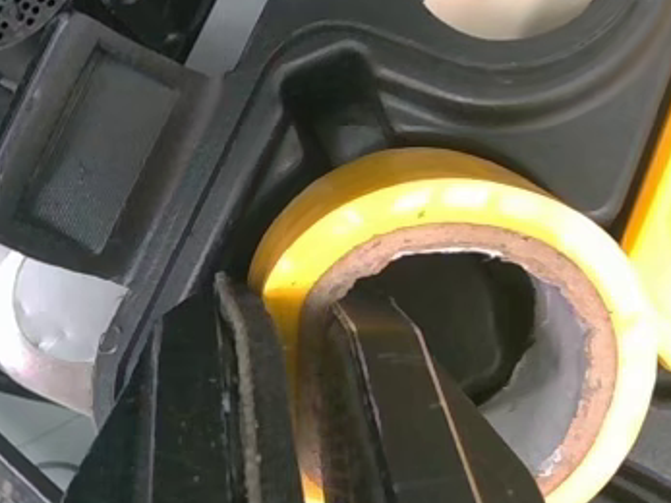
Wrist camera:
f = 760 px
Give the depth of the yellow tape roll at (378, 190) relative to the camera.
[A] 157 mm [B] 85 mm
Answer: B
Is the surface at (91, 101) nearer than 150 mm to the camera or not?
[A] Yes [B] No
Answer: A
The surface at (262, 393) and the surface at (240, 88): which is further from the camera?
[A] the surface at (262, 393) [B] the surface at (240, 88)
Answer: B
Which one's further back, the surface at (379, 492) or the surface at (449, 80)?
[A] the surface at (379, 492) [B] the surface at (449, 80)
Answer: B
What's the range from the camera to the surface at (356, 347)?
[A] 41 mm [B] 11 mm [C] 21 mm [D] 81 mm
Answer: D
